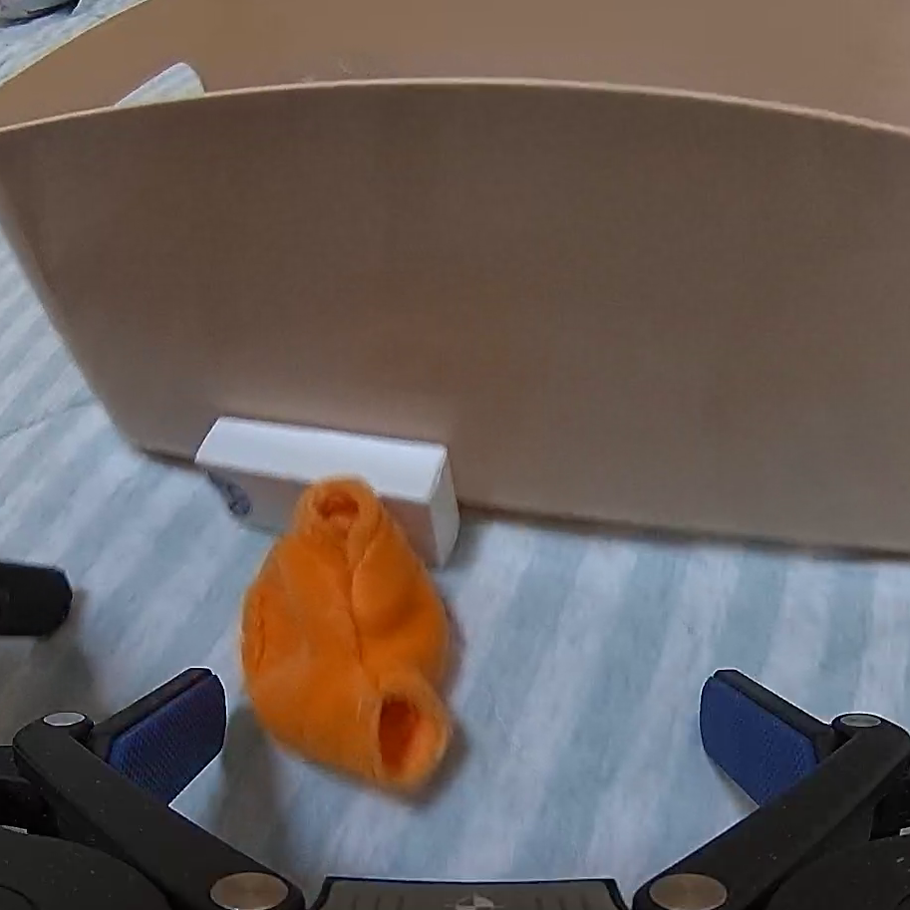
Set the gripper width for the orange sock: how wide is it?
About 1.7 inches
the depth at the orange sock?
About 5.5 inches
So which is further, the small white box or the beige plastic tub?
The small white box
